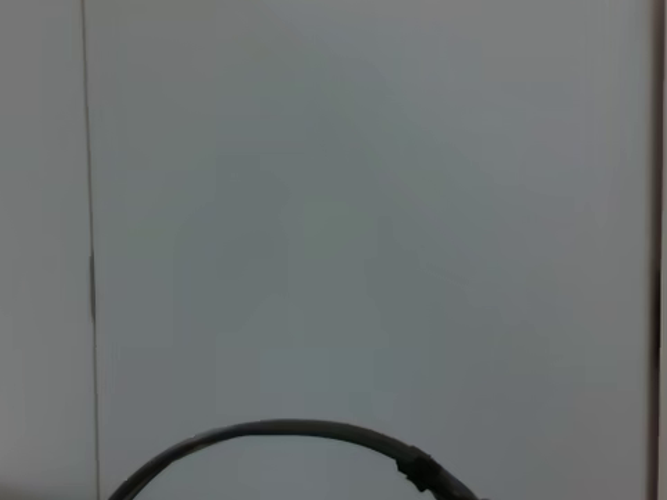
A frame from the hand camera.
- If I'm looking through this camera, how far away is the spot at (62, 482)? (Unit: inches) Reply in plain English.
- I'd estimate 25.4 inches.
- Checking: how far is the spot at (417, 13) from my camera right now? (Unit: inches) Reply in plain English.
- 17.7 inches.
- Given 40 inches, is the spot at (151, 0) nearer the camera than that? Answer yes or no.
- Yes.
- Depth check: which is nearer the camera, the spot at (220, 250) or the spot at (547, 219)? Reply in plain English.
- It looks like the spot at (547, 219) is nearer.
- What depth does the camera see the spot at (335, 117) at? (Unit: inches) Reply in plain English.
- I'd estimate 19.1 inches.
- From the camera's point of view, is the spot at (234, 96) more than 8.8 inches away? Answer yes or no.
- Yes.
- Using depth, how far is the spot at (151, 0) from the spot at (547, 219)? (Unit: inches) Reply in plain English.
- Approximately 12.1 inches.
